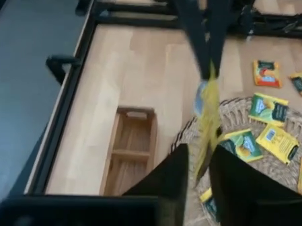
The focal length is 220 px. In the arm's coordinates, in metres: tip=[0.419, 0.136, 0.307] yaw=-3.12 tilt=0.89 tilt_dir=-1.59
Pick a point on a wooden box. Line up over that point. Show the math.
Wooden box: pixel (132, 151)
Going straight down, the gripper lands at: (171, 220)
Offset right in the image ≈ -0.076 m
Offset up in the image ≈ 0.119 m
Image right, in the arm's axes = (cos(yaw), sin(yaw)) = (cos(-3.12), sin(-3.12)) = (-1.000, -0.022)
Image up, in the arm's axes = (-sin(yaw), cos(yaw)) = (0.022, -1.000)
Move = offset right · image right + offset up · image up = -0.076 · (-1.000, -0.022) + 0.119 · (0.022, -1.000) = (0.079, -0.117) m
Goal = tip + move = (0.419, 0.136) + (0.079, -0.117) = (0.498, 0.019) m
Distance to move = √(0.079² + (-0.117)²) = 0.141 m
Already lined up (within 0.02 m)? 0.141 ≥ 0.02, so no
